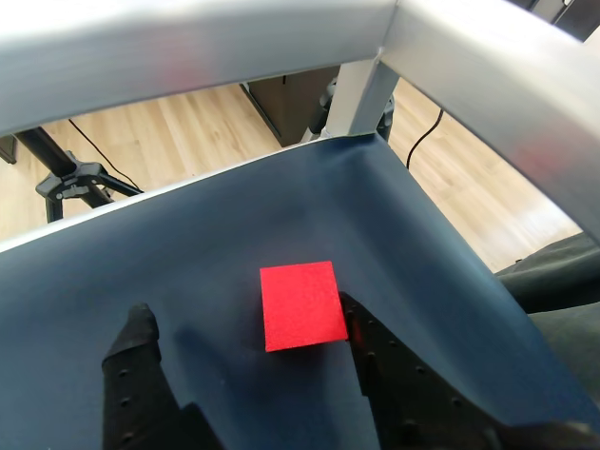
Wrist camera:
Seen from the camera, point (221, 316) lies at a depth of 13.4 centimetres.
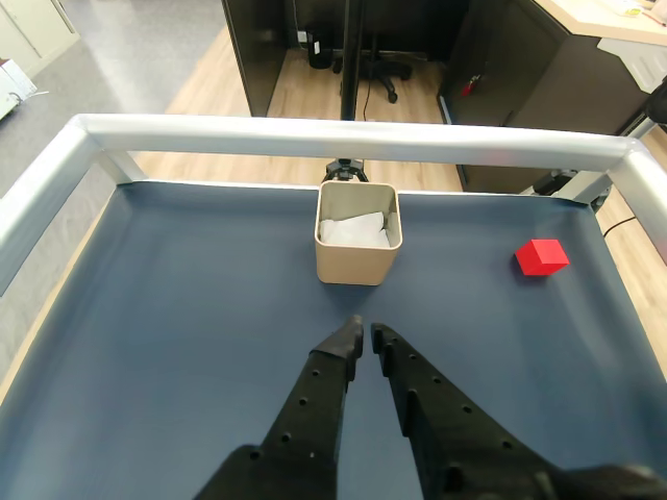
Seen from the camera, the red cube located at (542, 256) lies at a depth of 32.9 centimetres.
